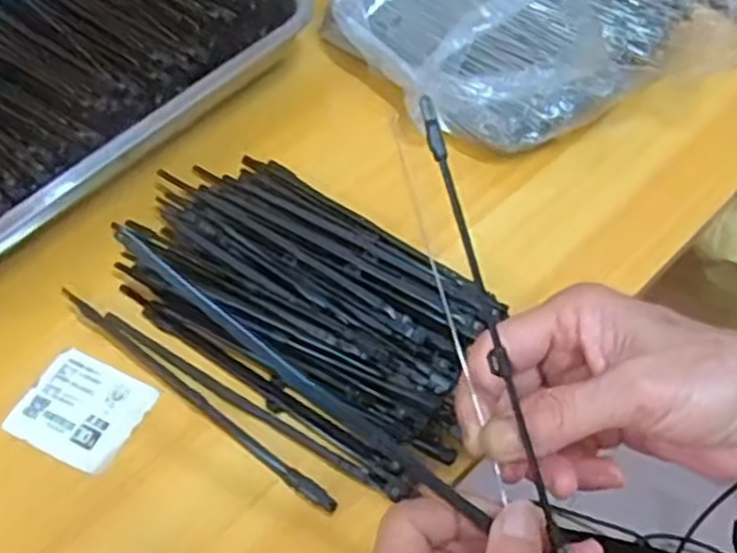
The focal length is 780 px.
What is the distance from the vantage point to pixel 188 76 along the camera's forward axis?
19.06 inches

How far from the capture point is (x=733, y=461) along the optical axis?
0.883ft

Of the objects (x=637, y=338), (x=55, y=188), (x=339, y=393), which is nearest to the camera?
(x=637, y=338)

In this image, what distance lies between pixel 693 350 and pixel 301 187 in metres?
0.257

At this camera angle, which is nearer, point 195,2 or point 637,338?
point 637,338

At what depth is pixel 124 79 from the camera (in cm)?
48.5

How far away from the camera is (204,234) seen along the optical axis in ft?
1.376

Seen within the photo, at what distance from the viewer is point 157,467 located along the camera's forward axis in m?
0.375

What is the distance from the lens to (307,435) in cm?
37.6

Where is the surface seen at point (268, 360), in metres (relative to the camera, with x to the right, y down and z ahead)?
(-0.049, 0.042, 0.394)

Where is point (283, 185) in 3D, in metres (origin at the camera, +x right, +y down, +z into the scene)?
(-0.048, -0.053, 0.457)

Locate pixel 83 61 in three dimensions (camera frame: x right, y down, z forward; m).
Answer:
(-0.177, -0.134, 0.501)

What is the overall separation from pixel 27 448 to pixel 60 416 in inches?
0.77

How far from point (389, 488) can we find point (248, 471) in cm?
6.6

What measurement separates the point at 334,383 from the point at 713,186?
267 millimetres

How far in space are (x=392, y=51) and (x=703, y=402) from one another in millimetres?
315

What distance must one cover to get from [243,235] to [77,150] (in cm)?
11.5

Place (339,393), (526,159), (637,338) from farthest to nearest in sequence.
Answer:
(526,159)
(339,393)
(637,338)

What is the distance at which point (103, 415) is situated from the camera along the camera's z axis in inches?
15.45

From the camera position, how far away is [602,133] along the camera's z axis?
0.487 m

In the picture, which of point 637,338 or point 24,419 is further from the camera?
point 24,419

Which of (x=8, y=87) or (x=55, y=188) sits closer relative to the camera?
(x=55, y=188)

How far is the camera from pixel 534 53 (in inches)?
18.82
